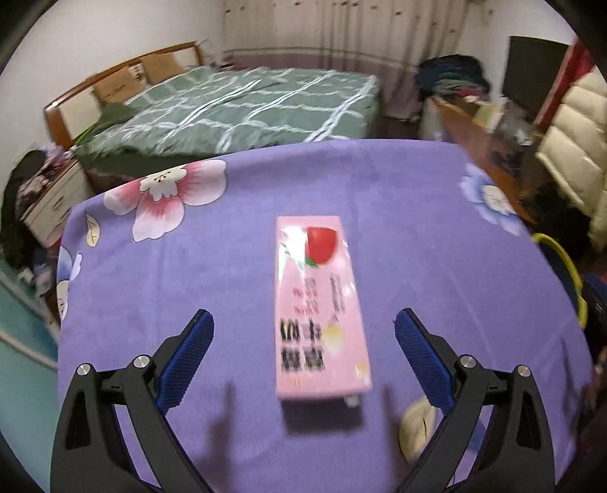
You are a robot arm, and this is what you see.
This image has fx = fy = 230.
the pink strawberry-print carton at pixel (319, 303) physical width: 4.7 cm
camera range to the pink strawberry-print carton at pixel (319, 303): 12.7 cm
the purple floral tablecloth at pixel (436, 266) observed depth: 19.3 cm
